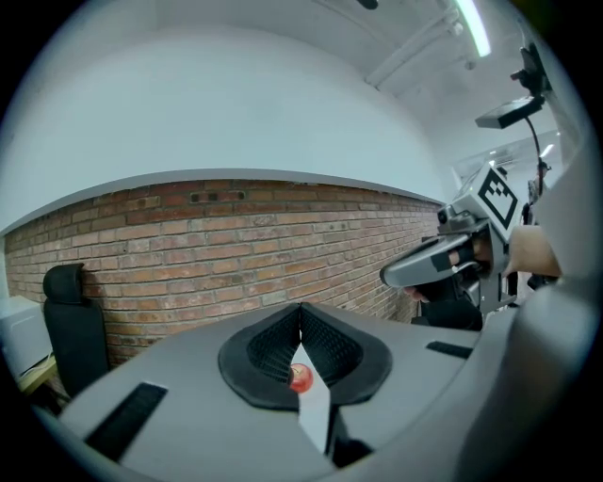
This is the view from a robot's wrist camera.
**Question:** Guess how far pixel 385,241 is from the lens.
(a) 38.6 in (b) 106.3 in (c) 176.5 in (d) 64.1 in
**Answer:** a

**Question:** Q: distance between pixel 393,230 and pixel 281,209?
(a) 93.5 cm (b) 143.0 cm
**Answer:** a

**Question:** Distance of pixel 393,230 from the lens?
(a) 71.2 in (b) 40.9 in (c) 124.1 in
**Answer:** b

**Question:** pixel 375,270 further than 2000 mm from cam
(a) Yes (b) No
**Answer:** b

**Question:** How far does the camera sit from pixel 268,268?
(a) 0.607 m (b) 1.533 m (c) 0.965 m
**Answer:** a

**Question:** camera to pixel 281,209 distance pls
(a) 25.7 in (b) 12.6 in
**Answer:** a

